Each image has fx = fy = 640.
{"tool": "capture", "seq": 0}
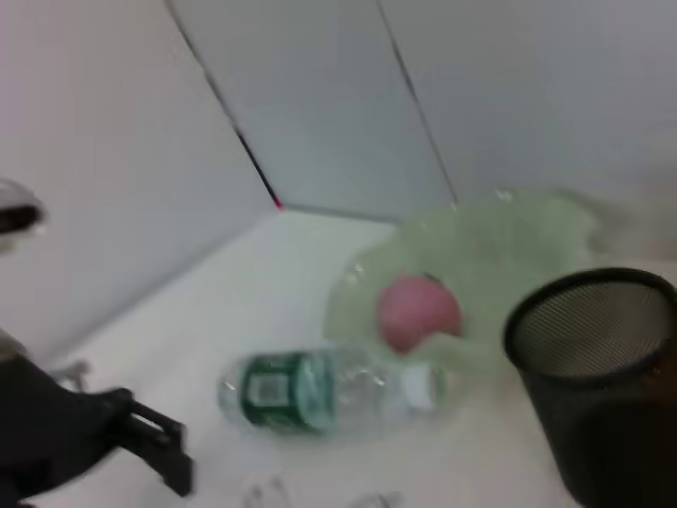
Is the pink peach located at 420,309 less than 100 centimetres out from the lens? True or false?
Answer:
true
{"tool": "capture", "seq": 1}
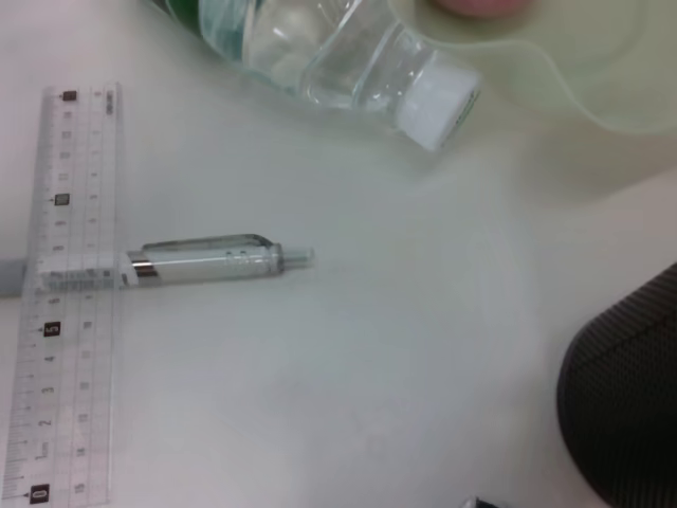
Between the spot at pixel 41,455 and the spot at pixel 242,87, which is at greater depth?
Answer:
the spot at pixel 242,87
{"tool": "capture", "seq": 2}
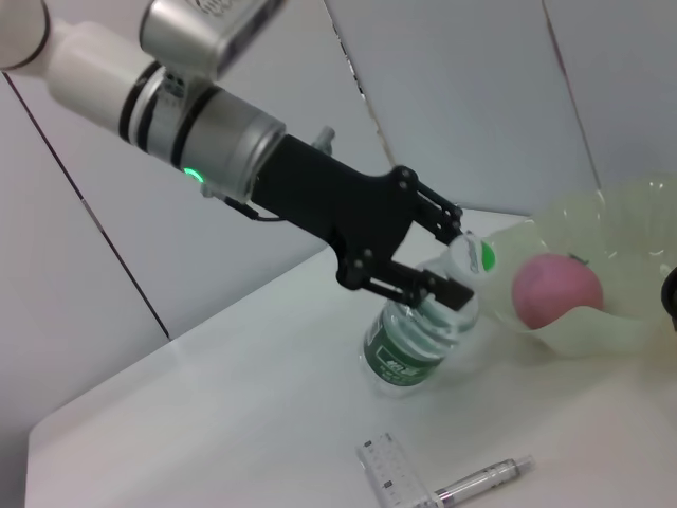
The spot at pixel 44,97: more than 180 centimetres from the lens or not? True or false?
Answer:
false
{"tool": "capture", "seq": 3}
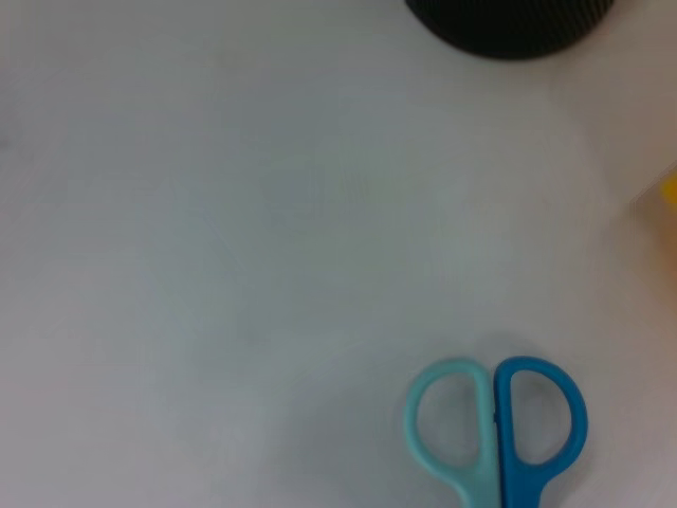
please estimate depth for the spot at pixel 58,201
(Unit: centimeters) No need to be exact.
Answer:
20 centimetres
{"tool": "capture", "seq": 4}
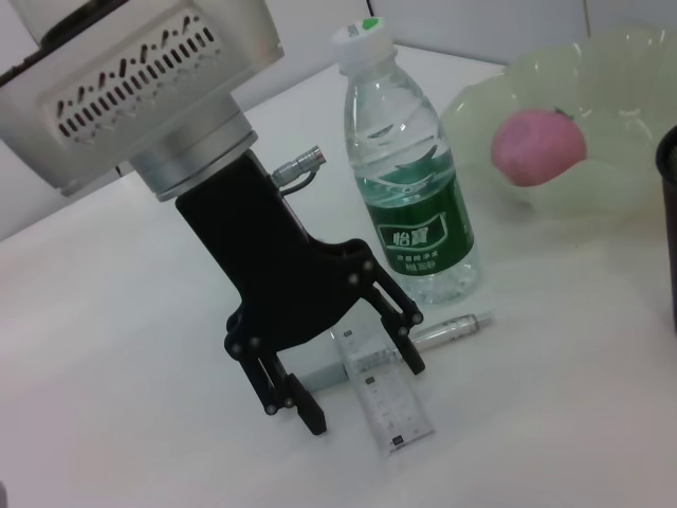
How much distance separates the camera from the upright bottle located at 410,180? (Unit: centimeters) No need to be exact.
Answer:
37 centimetres
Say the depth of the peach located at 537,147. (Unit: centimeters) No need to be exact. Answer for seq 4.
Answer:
45 centimetres
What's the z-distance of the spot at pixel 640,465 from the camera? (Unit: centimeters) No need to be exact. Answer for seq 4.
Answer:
29 centimetres
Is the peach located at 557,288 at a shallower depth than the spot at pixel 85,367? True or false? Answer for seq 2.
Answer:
true
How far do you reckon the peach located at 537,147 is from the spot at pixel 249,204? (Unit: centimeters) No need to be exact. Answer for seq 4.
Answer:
25 centimetres
